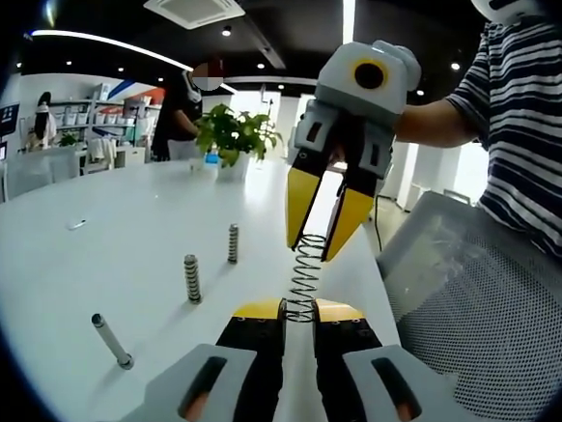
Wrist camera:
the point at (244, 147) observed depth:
0.764 metres.
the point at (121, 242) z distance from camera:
0.267 metres.
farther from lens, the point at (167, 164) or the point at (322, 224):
The point at (167, 164).
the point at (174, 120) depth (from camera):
1.224 metres.
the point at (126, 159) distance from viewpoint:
2.276 metres.
